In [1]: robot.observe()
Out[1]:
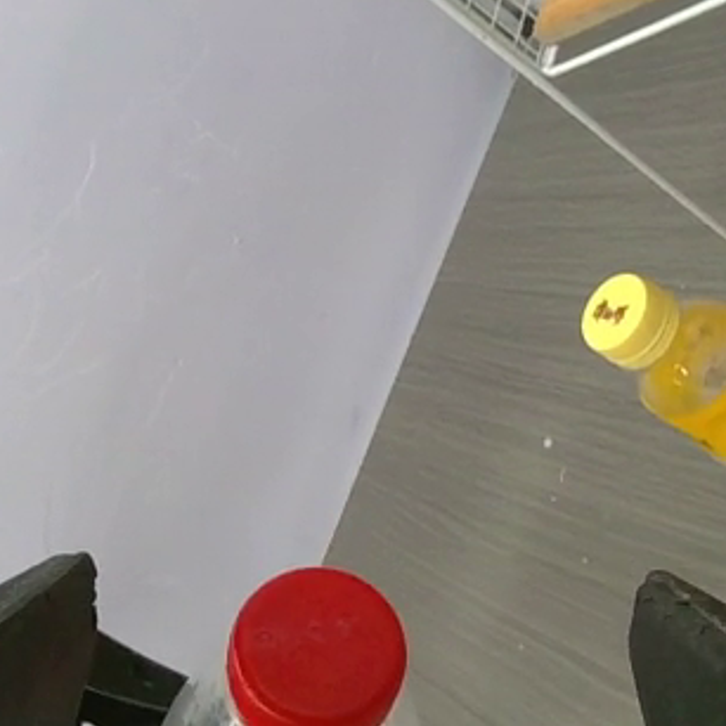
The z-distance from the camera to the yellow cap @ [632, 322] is 31.4 centimeters.
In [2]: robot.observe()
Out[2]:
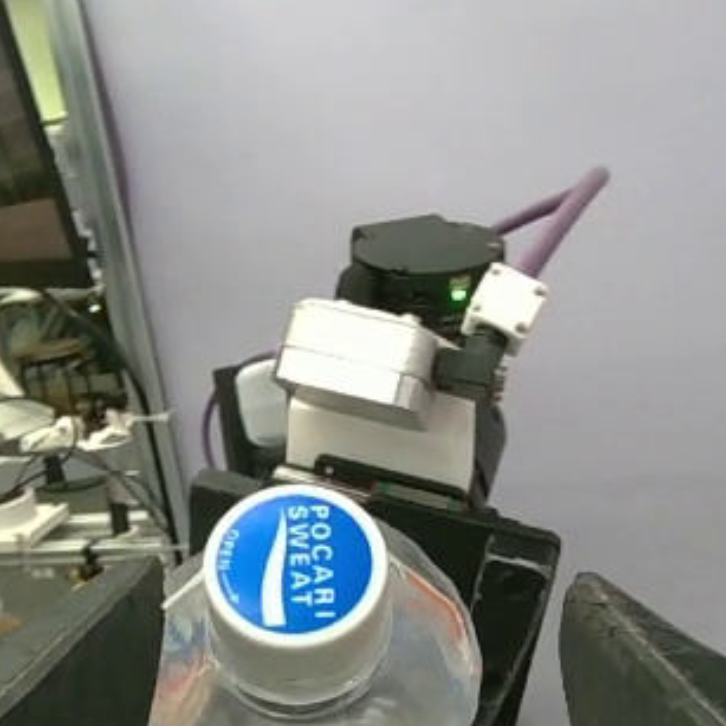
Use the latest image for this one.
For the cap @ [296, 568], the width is 2.8 centimeters.
